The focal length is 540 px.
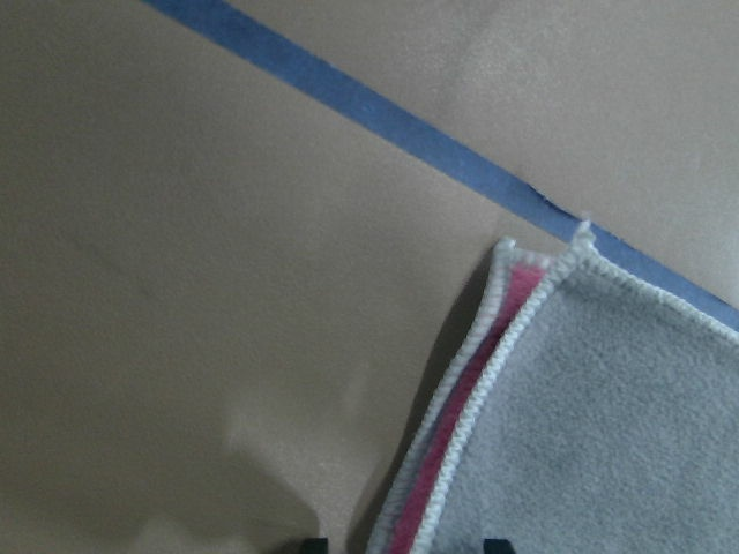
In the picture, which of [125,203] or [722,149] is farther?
[722,149]

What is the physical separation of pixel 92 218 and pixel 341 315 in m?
0.067

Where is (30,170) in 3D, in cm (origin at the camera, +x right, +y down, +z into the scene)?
(-7.8, -2.5, 12.3)

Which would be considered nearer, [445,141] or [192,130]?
[192,130]

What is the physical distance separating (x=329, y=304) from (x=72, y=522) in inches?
3.33

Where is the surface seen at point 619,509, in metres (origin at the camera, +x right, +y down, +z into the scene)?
(0.083, 0.077, 0.179)

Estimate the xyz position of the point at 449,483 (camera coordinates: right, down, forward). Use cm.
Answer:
(2.3, 5.9, 15.5)

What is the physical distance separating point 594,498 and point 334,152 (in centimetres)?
13.7

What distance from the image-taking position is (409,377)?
16.0 centimetres

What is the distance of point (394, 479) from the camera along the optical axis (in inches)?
6.36

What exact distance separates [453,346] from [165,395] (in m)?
0.082

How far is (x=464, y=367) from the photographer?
158 millimetres

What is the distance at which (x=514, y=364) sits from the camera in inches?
6.32

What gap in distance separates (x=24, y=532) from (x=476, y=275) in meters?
0.137

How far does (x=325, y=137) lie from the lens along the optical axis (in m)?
0.145

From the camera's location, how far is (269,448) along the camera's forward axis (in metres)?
0.148

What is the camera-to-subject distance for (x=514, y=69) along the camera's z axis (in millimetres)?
162

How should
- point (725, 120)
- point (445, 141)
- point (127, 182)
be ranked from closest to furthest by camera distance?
point (127, 182) < point (445, 141) < point (725, 120)

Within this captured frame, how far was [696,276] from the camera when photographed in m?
0.194

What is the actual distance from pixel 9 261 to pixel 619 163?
0.178 m

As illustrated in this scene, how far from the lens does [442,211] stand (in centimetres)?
15.8

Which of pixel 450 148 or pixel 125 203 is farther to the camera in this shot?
pixel 450 148

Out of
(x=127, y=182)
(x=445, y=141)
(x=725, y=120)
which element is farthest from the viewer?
(x=725, y=120)
